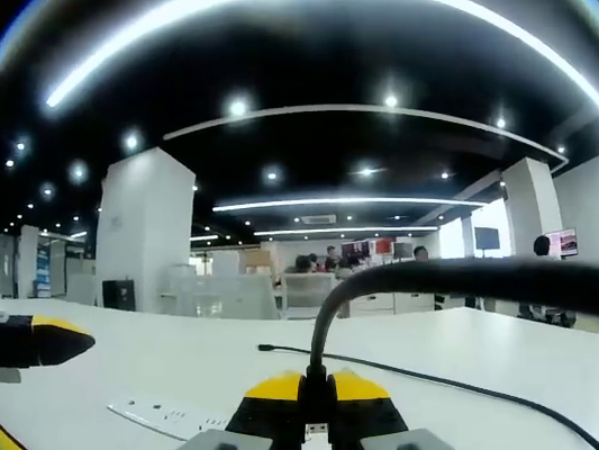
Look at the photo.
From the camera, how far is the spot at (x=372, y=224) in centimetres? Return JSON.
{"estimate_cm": 525}
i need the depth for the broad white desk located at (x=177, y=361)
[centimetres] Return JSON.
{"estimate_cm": 32}
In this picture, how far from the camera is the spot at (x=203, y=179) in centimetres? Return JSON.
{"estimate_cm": 423}
